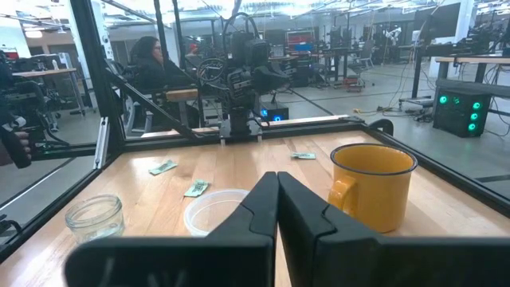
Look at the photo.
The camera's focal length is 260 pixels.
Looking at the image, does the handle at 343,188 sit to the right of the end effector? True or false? true
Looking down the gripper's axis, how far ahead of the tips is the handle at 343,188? roughly 18.7 cm
